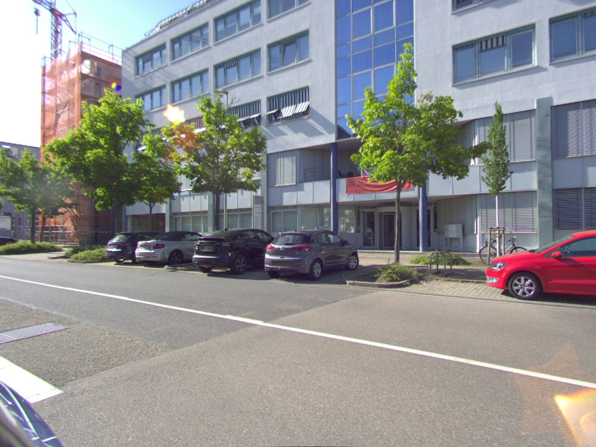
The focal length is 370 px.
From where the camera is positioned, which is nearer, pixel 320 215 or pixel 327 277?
pixel 327 277

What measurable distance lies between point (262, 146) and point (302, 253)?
6.70 metres

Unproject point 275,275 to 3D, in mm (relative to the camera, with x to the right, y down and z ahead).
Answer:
(-706, 1584, 11795)

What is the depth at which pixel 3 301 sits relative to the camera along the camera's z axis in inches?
317

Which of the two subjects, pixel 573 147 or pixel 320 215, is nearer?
pixel 573 147

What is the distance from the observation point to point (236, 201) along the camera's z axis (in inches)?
1062

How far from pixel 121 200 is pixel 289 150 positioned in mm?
10209

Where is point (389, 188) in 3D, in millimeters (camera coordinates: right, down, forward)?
(4964, -1828, 19956)

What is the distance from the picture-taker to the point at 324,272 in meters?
11.6

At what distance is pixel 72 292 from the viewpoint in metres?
9.06

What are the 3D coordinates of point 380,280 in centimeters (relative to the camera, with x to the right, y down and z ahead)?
(232, 154, 1028)

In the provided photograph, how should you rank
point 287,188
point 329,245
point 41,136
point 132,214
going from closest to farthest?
1. point 329,245
2. point 287,188
3. point 132,214
4. point 41,136

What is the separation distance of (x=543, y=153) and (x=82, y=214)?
130ft

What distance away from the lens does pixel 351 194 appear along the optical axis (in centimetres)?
2134

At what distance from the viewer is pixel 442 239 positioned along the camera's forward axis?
2077 cm

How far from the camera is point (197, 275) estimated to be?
13119 millimetres

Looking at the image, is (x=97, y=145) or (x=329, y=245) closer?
(x=329, y=245)

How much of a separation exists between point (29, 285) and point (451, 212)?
719 inches

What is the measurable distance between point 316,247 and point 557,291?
19.5 feet

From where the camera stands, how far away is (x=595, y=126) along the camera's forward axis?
14646 millimetres

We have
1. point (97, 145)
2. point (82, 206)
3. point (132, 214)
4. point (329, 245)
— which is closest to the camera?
point (329, 245)

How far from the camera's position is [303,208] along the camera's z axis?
2413 cm

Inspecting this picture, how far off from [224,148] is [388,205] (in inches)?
469
